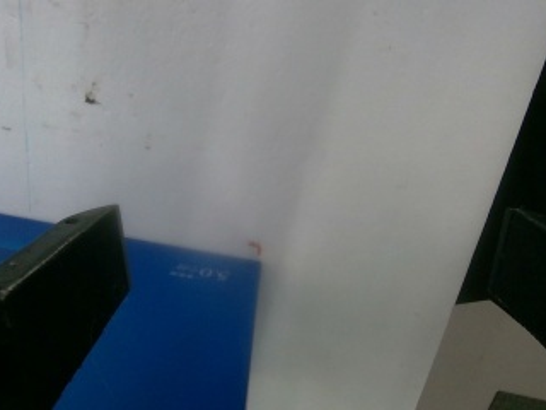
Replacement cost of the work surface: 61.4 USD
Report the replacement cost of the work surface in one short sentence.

The work surface costs 61.4 USD to replace.

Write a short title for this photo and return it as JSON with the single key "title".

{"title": "Blue Item on a Marked White Surface"}

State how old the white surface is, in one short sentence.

I can't tell the age of the white surface from the photo.

Which is the closer of the two, the point at 229,134 or the point at 181,339?

point at 181,339

What is the Euclidean distance between the blue box @ 183,342 and the point at 502,351 (millimeters)?

430

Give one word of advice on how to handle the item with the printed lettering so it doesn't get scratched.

Gently

